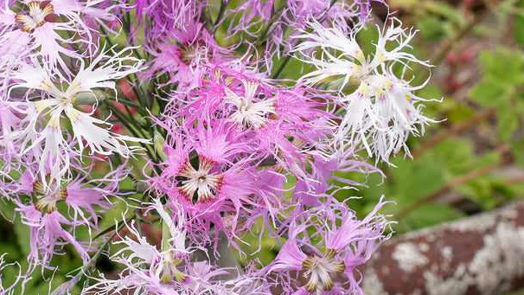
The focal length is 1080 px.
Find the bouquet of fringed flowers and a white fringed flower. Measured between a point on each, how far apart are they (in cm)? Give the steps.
Bouquet of fringed flowers: pixel (168, 107), depth ≈ 37.4 cm
White fringed flower: pixel (369, 86), depth ≈ 35.8 cm
Offset across the image ≈ 6.7 cm
Depth offset = 37.4 − 35.8 = 1.6 cm
Distance = √(offset across the image² + depth offset²) = √(6.7² + 1.6²) = 6.9 cm
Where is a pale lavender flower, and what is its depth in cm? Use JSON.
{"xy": [323, 269], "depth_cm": 37.3}
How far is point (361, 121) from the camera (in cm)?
35.6
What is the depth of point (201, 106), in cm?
36.3
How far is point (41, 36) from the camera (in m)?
0.355
